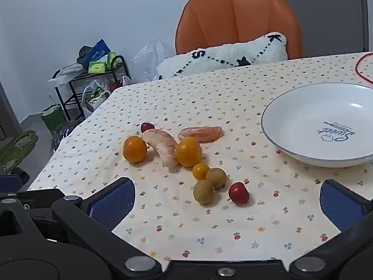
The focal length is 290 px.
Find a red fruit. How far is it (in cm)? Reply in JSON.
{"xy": [238, 193], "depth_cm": 32.4}
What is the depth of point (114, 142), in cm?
51.4
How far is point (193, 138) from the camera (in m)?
0.451
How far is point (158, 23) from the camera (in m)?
2.083
